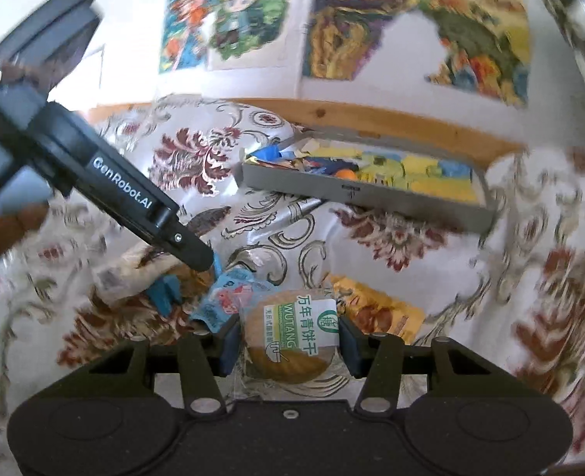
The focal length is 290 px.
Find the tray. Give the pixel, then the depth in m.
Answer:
(365, 196), 0.350 m

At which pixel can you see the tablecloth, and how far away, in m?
(539, 279), 0.192 m

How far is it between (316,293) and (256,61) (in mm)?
741

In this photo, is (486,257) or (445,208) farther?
(445,208)

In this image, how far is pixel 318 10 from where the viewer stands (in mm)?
552

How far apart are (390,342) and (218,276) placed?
0.760ft

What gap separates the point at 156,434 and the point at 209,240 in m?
0.301

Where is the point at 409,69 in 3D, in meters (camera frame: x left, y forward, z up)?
(-0.259, 0.526, 0.376)

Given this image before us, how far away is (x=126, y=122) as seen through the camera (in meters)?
0.491

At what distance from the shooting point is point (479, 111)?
1.595 feet

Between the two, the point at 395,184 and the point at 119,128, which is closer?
the point at 395,184

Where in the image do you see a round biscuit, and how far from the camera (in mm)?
(292, 341), 119 mm

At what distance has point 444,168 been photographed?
48.5 cm

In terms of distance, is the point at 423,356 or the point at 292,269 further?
the point at 292,269

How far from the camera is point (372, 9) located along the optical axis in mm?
501

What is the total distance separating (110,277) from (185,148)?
30.4cm

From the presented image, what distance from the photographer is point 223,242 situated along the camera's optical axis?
1.060 feet

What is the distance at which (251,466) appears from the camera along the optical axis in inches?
1.48

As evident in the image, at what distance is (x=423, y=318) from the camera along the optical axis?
23.3 cm

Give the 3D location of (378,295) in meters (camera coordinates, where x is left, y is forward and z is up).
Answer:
(-0.080, 0.257, -0.053)
